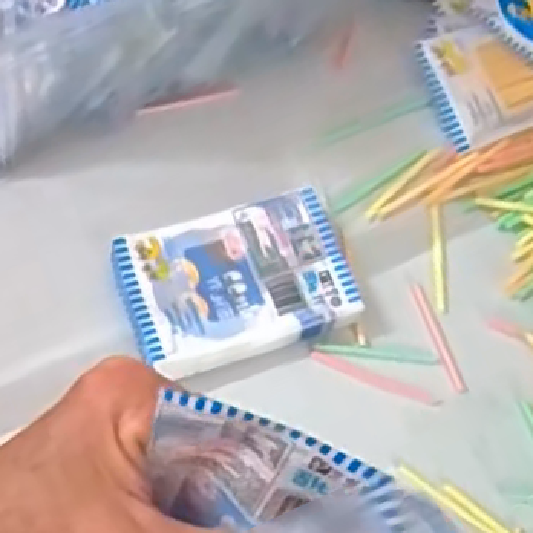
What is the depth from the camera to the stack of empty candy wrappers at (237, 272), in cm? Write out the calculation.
Edges: (127, 315), (344, 250)
Real size parallel to the image plane ≈ 10.9 cm
Size in the image = √((344 − 127)² + (315 − 250)²) = 227 px
Focal length ≈ 940 px
Distance = focal length × real size ÷ size in the image = 940 × 10.9 ÷ 227 = 45.1 cm
